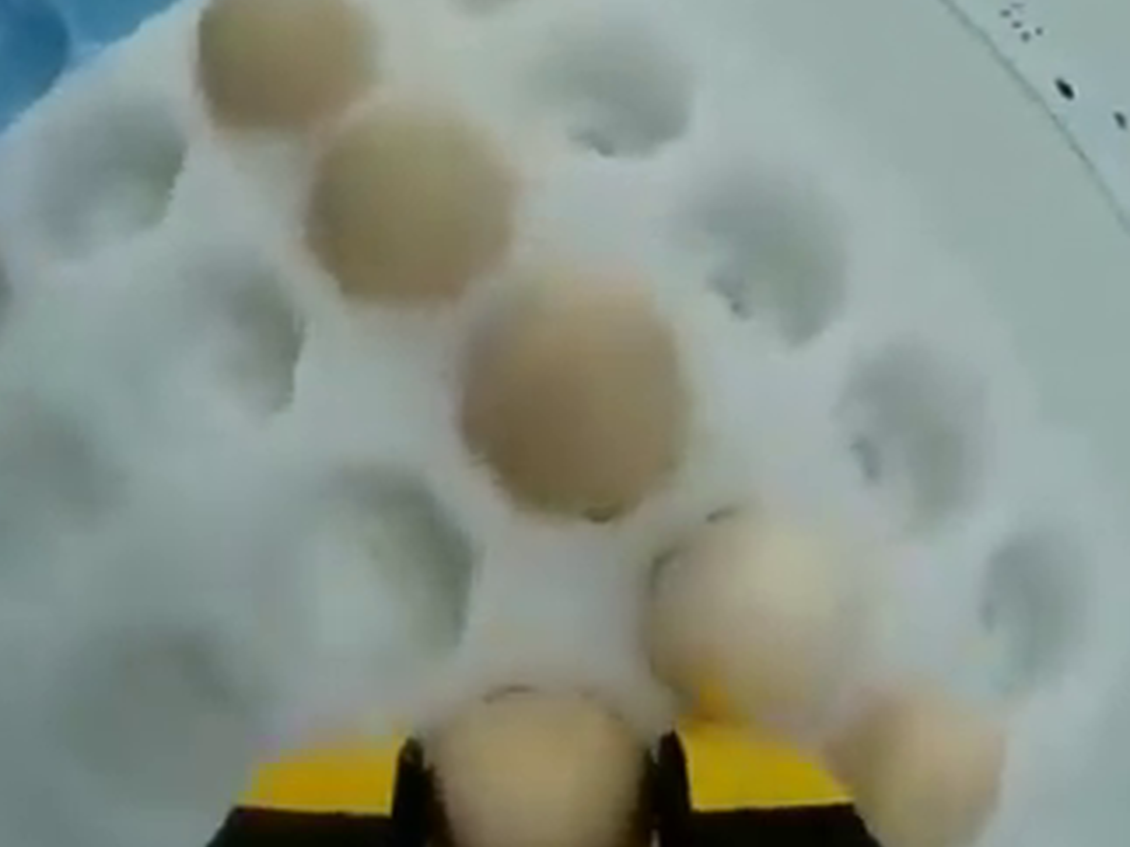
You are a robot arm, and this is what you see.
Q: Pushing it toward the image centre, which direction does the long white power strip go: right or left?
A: Left
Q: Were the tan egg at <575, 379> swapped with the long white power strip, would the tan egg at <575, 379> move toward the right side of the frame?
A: Yes
